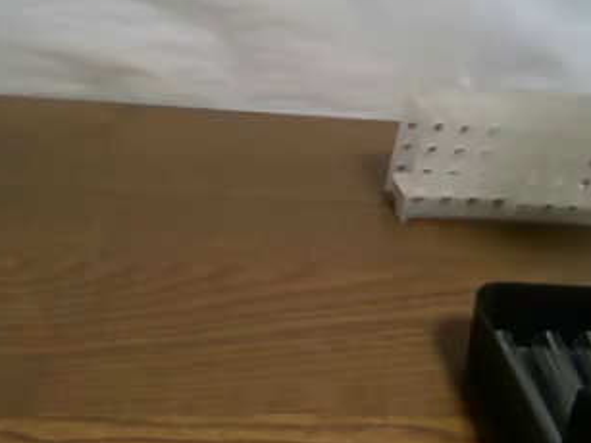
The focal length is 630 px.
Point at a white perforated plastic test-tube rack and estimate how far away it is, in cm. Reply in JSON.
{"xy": [507, 155], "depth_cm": 47.5}
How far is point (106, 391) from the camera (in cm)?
31.1
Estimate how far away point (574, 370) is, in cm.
35.1
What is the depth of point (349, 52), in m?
0.62
